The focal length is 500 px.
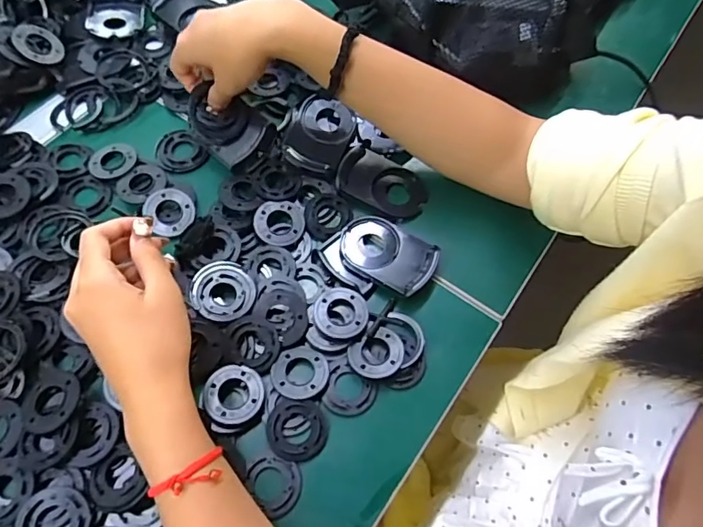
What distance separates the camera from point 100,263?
0.320 metres

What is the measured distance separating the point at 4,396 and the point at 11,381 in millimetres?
11

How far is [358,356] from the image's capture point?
0.398 meters

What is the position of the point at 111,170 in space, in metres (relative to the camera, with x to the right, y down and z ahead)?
(-0.224, -0.086, 0.468)

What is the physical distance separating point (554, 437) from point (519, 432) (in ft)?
0.098

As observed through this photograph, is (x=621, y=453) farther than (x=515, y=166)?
No

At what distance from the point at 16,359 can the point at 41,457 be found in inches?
2.88

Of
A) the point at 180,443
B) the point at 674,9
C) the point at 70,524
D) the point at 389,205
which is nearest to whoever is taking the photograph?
the point at 180,443

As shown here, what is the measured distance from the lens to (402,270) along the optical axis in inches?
16.82

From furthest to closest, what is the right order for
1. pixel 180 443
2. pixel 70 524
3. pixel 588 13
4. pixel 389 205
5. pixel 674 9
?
pixel 674 9
pixel 588 13
pixel 389 205
pixel 70 524
pixel 180 443

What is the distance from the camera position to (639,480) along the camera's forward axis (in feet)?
0.941

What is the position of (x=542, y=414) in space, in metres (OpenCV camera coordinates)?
(0.174, 0.138, 0.459)

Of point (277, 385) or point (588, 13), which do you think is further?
point (588, 13)

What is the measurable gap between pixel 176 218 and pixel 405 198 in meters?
0.209

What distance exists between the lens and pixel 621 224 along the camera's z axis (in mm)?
364

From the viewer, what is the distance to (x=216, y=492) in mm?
296

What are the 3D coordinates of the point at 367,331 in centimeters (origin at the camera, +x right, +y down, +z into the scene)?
(1.2, 5.4, 39.7)

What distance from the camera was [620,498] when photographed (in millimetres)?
285

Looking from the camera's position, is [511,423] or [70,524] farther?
[511,423]

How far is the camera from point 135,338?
304mm

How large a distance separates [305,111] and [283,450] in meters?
0.310

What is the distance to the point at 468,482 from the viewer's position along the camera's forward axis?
0.476 metres

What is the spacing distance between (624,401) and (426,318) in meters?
0.155
